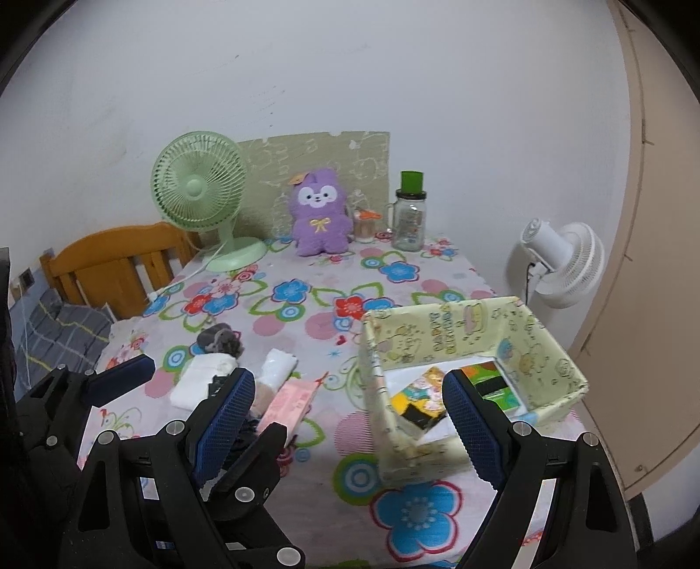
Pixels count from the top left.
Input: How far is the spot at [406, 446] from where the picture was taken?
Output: Maybe 151 mm.
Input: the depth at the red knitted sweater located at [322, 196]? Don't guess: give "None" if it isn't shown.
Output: None
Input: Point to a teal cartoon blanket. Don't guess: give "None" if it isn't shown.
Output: None
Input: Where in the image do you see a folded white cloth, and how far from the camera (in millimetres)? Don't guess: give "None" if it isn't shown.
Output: [197, 378], 287 mm
